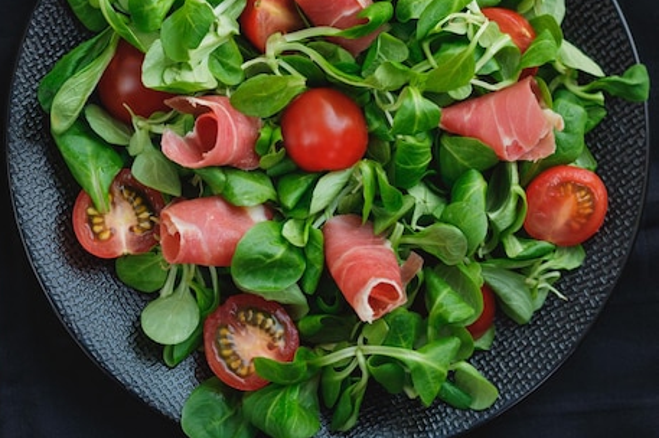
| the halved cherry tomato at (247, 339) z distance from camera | 60.8 centimeters |
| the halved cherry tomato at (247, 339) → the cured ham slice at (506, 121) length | 12.4 centimeters |
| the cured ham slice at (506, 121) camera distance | 59.2 centimeters |
